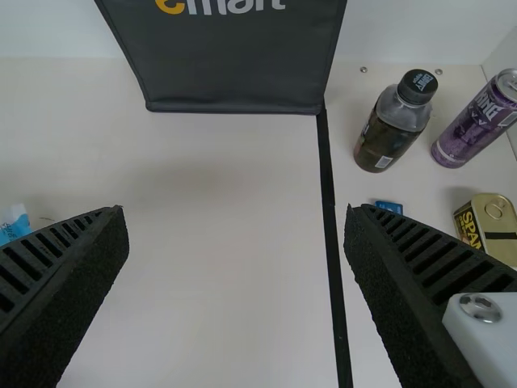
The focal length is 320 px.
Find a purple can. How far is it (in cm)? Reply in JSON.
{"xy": [477, 126], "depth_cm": 41.7}
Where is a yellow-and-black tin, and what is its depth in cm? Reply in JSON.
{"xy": [487, 225], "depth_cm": 41.8}
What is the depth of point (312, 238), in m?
0.452
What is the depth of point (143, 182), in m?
0.485
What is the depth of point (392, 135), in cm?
40.4
